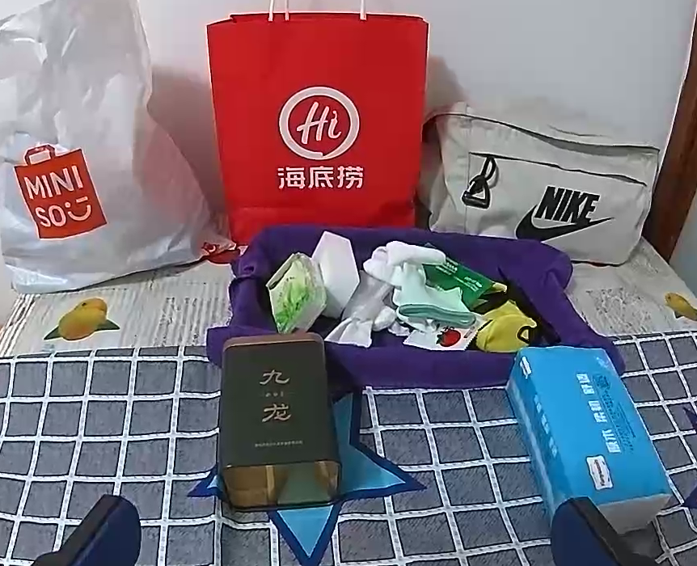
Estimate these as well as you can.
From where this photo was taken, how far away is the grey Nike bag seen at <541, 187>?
56.3 cm.
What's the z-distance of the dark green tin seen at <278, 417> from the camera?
31.7 cm.
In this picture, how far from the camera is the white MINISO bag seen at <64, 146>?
40.4 cm.
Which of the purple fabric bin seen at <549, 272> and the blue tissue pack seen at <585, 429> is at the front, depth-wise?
The blue tissue pack.
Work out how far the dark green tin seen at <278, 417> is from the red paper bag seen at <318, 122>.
33.0 cm.
